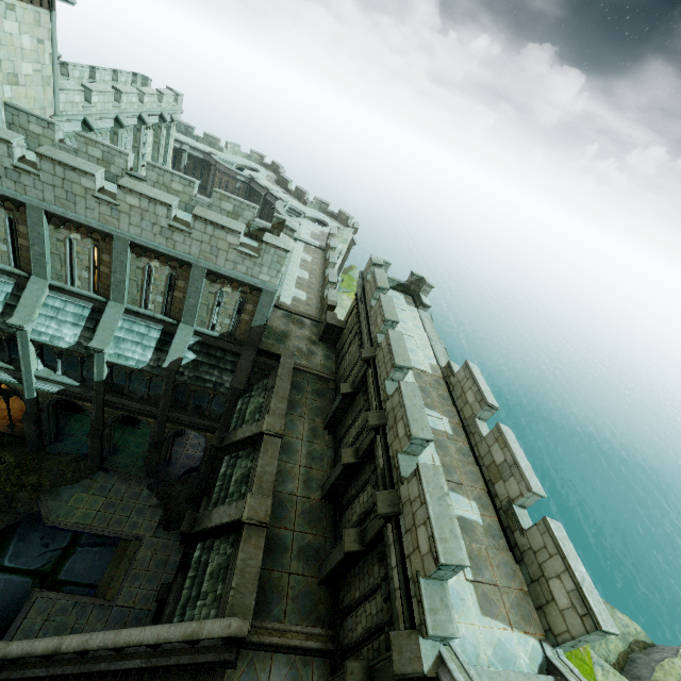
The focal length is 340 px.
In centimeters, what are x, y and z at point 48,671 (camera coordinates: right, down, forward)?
(-802, 910, 934)

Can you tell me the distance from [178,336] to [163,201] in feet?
20.4

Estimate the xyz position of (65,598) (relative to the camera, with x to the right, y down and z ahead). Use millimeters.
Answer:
(-12698, 11912, 15719)

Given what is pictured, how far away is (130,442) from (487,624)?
2251 cm

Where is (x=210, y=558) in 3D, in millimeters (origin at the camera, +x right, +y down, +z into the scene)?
(-4271, 7130, 11156)

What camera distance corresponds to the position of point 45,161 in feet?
41.3

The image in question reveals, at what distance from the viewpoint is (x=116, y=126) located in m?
22.2

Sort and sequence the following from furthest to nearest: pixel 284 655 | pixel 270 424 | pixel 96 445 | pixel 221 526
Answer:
1. pixel 96 445
2. pixel 270 424
3. pixel 221 526
4. pixel 284 655

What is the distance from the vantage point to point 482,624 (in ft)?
23.9

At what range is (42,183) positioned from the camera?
13000 millimetres

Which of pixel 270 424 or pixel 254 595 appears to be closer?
pixel 254 595

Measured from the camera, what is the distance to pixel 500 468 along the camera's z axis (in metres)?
10.3

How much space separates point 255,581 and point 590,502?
65.4m

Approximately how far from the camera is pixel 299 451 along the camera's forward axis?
14.5m

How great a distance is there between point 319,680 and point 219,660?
2817mm

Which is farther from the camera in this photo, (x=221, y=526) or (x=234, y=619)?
(x=221, y=526)

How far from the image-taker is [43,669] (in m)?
9.41

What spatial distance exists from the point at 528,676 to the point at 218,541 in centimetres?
919

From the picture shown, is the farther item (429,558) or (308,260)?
(308,260)

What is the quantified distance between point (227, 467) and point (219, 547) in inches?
131

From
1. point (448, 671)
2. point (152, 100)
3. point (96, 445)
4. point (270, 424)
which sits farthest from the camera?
point (152, 100)

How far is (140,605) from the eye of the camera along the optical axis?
16.6m

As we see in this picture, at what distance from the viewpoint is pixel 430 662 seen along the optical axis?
20.3 feet
